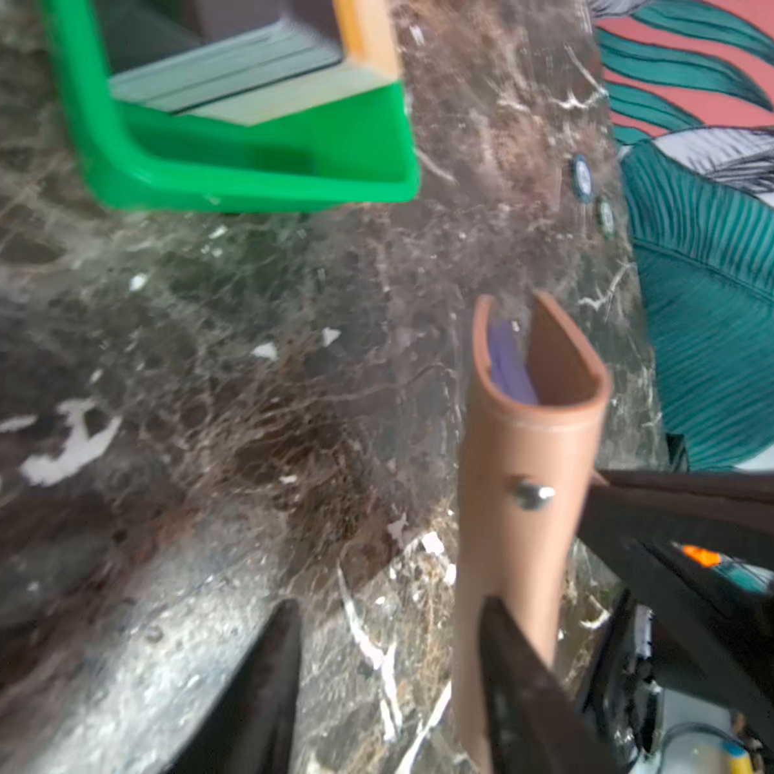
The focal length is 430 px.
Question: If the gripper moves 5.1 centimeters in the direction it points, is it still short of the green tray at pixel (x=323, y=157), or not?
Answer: Yes

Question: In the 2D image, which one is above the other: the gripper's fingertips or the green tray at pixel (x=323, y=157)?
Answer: The green tray at pixel (x=323, y=157)

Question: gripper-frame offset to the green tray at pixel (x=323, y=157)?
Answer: Left: 2.1 centimeters / up: 8.3 centimeters / forward: 11.5 centimeters

